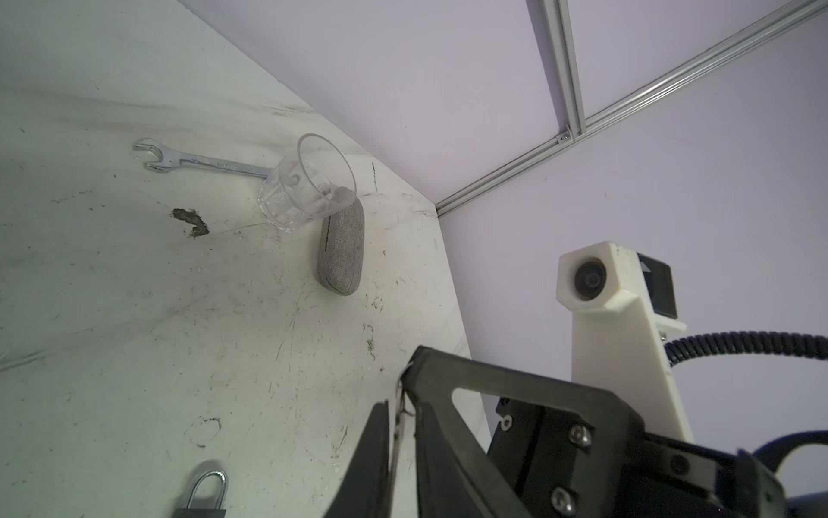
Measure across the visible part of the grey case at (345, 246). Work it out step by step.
True size ≈ 6.1 cm
Edge pixels: (318, 245), (363, 247)
Size in pixels = √((363 - 318)² + (247 - 245)²) = 45 px
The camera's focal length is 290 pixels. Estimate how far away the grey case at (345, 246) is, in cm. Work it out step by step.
Distance from the camera = focal length · true size / size in pixels = 290 · 6.1 / 45 = 39.3 cm
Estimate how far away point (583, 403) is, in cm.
10.8
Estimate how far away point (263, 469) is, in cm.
24.9
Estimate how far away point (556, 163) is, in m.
0.72
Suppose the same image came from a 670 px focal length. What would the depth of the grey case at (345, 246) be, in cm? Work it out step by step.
Distance from the camera = focal length · true size / size in pixels = 670 · 6.1 / 45 = 90.8 cm
